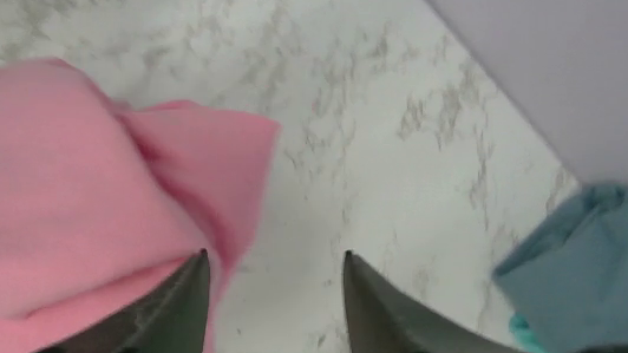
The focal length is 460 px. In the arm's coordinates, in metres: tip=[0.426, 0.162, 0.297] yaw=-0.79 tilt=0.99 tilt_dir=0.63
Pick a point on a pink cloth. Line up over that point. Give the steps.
Pink cloth: pixel (17, 253)
Where the gripper would land: (234, 261)
Offset right in the picture ≈ -0.097 m
Offset up in the picture ≈ 0.005 m
Picture right, in the arm's axes = (cos(yaw), sin(yaw)) = (cos(-0.79), sin(-0.79)) = (0.704, -0.710)
Picture up, in the arm's axes = (-sin(yaw), cos(yaw)) = (0.710, 0.704)
Move = offset right · picture right + offset up · picture up = -0.097 · (0.704, -0.710) + 0.005 · (0.710, 0.704) = (-0.065, 0.072) m
Target = tip + move = (0.426, 0.162) + (-0.065, 0.072) = (0.361, 0.234) m
Length of the move = √((-0.065)² + 0.072²) = 0.097 m
Lined up already (within 0.02 m)? 0.097 ≥ 0.02, so no
